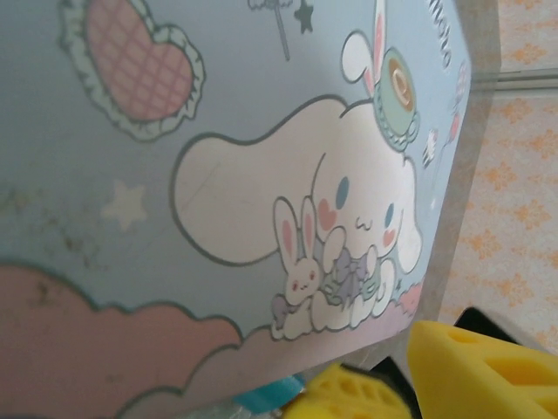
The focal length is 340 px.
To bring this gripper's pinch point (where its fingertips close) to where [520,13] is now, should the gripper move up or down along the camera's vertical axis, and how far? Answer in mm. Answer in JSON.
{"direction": "up", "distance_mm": 358}

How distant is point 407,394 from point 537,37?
0.691m

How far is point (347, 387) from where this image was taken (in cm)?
15.3

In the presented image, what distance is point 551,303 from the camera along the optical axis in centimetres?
57.6

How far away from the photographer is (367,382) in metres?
0.165

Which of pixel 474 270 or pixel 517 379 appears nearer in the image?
pixel 517 379

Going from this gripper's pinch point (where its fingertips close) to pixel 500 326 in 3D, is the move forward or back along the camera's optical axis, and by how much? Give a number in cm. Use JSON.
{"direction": "forward", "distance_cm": 7.3}

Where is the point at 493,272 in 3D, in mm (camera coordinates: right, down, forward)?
(408, 117, 635)

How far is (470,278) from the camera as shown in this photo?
2.140ft

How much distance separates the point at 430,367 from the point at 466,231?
2.263ft

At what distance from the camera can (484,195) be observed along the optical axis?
2.233 ft

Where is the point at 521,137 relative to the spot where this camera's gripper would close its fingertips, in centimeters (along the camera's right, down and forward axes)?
(48.9, -17.9, 58.0)

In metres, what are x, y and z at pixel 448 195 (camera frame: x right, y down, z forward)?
(0.252, -0.021, 0.495)

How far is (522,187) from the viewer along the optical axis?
649 millimetres

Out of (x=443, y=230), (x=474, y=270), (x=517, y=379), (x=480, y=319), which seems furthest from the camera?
(x=474, y=270)

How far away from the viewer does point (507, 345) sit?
0.076 m

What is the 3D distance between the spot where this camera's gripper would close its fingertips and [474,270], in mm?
681

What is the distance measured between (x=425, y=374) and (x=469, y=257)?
2.210 feet

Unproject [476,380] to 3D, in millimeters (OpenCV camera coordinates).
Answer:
(38, 32, 64)

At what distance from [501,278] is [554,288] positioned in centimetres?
7.5

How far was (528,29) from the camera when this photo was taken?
1.918 feet

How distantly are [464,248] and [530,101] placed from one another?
0.325 meters

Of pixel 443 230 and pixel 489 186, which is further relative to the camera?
pixel 489 186

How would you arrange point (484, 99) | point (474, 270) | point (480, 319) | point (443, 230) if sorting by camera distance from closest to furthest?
point (480, 319)
point (443, 230)
point (484, 99)
point (474, 270)

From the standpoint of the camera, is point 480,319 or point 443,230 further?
point 443,230

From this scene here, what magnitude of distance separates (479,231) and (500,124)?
0.232 m

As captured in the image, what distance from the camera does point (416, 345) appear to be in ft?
0.296
